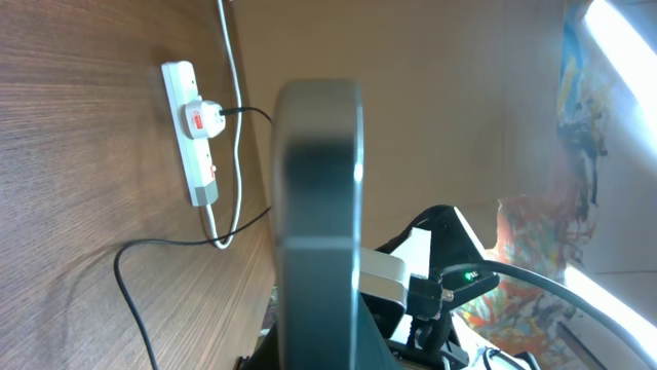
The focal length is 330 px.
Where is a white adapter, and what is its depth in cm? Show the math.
Pixel: (199, 122)
Opposite edges: (185, 61), (216, 199)
Size in pixels = sqrt((216 - 185)**2 + (199 - 61)**2) = 141 px
True size ~ 20.1 cm
Depth = focal length * true size / size in pixels = 330 * 20.1 / 141 = 47.0 cm
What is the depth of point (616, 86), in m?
2.169
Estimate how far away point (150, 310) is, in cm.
36.1
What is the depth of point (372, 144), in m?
0.858
